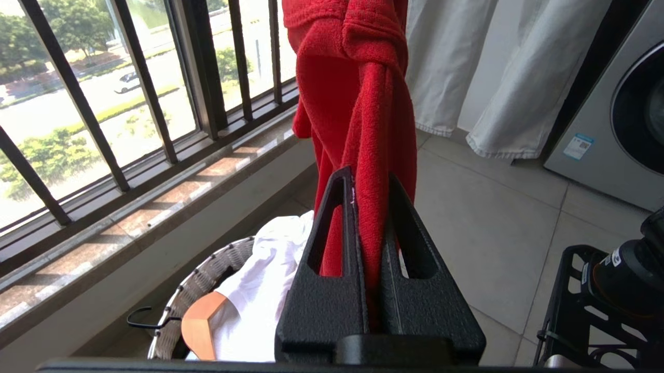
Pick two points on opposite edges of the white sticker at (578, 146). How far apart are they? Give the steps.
True span ~ 9.2 cm
Edge pixels: (571, 157), (585, 136)
Span in pixels = sqrt((585 - 571)**2 + (157 - 136)**2) = 25 px
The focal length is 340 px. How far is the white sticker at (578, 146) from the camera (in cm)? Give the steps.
Distance from the camera = focal length * true span / span in pixels = 340 * 9.2 / 25 = 125.1 cm
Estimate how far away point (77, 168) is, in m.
0.690
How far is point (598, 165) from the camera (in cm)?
127.0
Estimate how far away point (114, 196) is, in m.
0.747
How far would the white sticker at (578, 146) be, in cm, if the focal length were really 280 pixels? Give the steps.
Distance from the camera = focal length * true span / span in pixels = 280 * 9.2 / 25 = 103.0 cm
